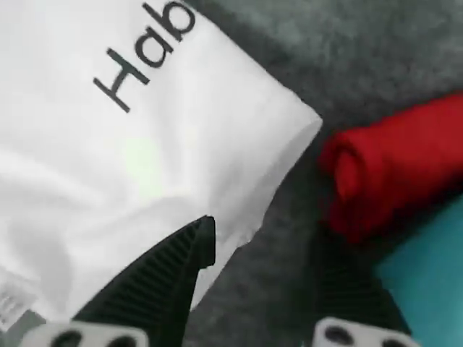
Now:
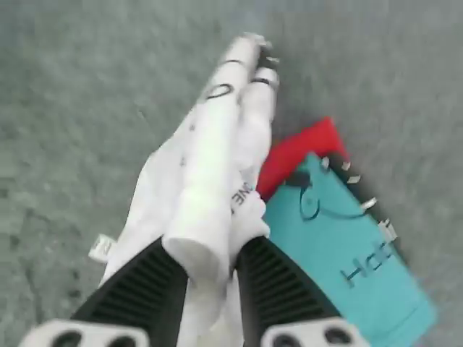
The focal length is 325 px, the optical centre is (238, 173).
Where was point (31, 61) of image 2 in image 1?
out of view
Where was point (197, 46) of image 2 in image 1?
out of view
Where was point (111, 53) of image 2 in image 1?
out of view
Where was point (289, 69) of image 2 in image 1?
out of view
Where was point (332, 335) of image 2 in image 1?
on the gripper
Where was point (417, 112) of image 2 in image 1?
out of view
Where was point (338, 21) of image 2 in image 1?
out of view
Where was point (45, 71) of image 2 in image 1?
out of view
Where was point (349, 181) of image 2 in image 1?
out of view
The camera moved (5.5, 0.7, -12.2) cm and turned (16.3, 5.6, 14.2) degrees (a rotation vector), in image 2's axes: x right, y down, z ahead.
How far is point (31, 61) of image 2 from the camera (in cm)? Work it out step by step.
Same point in image 1: out of view, so can't triangulate
Estimated depth ≈ 27.0 cm
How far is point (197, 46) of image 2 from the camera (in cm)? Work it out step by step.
Same point in image 1: out of view, so can't triangulate
Estimated depth ≈ 30.3 cm
